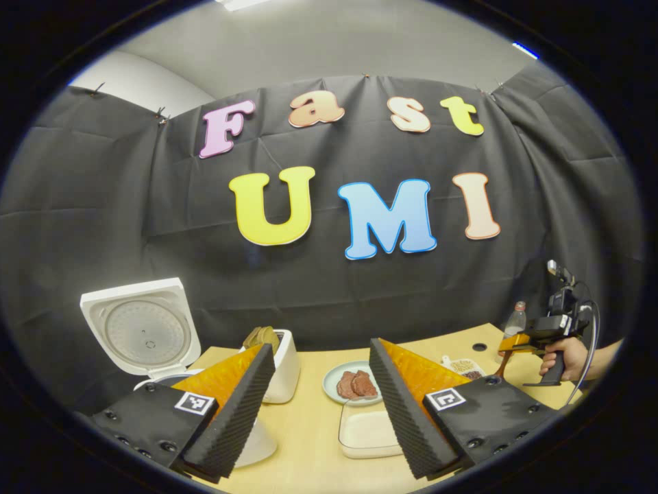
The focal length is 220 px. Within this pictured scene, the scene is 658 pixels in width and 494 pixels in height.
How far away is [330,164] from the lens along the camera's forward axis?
2.693 feet

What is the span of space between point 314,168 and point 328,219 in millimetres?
248

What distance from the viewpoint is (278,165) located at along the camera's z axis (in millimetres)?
839

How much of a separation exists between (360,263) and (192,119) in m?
1.274

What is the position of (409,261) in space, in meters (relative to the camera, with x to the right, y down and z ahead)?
(0.310, 0.063, 0.798)

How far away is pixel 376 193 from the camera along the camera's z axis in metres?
0.800

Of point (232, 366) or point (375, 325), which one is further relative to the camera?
point (375, 325)

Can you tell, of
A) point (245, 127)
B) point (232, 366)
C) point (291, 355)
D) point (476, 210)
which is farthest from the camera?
point (245, 127)

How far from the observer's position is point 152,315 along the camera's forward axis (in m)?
0.334

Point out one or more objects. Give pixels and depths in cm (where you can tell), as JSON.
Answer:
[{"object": "worktop", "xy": [315, 439]}, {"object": "white tray", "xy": [367, 436]}, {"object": "white toaster", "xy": [281, 370], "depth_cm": 46.5}]

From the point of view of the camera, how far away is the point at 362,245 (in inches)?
31.92

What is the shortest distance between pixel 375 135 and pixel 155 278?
1.276 meters

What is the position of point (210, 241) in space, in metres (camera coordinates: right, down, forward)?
(-0.509, -0.027, 0.839)

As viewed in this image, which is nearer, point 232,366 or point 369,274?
point 232,366

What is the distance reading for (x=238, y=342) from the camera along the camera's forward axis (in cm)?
85.9

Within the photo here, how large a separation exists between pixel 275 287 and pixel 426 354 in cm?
65.2

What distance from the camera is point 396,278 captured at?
0.807m

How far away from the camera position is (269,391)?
44.4 cm
